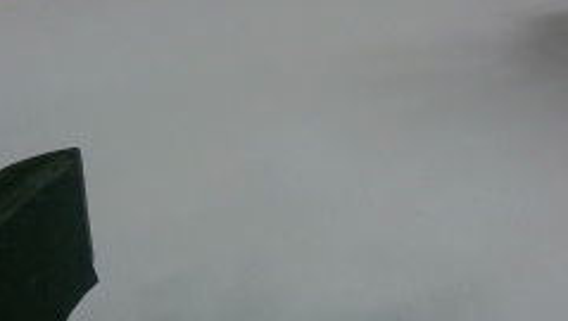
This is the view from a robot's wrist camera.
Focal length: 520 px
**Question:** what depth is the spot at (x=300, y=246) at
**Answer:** 19.6 centimeters

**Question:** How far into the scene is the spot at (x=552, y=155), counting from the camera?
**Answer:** 24.1 centimeters

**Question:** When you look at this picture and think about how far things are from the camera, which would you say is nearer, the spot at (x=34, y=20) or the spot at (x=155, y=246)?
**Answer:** The spot at (x=155, y=246)

